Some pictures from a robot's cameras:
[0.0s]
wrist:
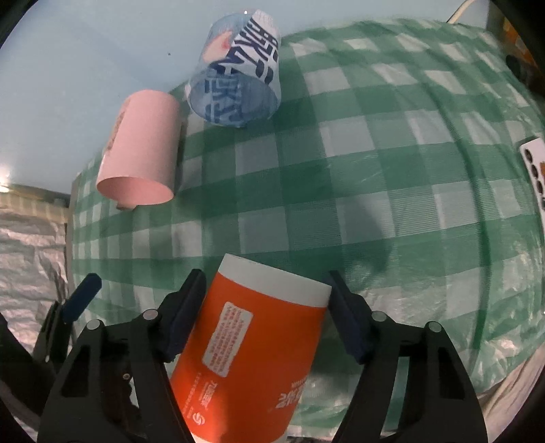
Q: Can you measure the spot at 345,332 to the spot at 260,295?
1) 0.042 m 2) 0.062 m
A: 1) 0.042 m
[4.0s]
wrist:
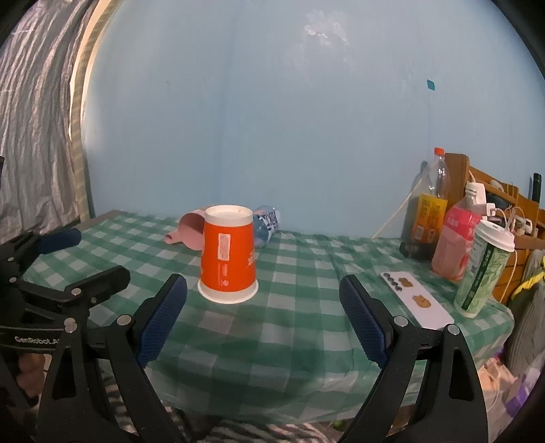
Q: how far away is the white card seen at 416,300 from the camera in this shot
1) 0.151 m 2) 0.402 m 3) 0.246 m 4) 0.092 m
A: 3) 0.246 m
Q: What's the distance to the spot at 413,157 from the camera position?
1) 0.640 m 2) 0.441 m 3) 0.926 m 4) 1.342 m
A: 2) 0.441 m
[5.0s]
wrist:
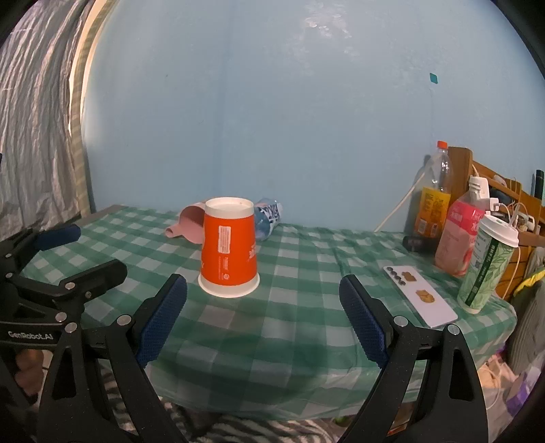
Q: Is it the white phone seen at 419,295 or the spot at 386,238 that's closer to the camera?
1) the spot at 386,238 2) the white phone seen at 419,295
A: 2) the white phone seen at 419,295
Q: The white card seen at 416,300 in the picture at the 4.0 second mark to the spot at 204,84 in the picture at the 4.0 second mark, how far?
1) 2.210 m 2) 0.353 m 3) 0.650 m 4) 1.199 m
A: 3) 0.650 m
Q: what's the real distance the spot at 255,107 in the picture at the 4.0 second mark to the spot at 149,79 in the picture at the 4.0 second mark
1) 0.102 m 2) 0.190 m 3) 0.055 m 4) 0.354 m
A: 4) 0.354 m
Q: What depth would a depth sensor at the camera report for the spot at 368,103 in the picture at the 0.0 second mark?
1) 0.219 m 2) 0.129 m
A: 2) 0.129 m
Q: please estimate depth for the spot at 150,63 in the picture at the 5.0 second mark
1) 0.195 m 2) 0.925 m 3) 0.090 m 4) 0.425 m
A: 4) 0.425 m
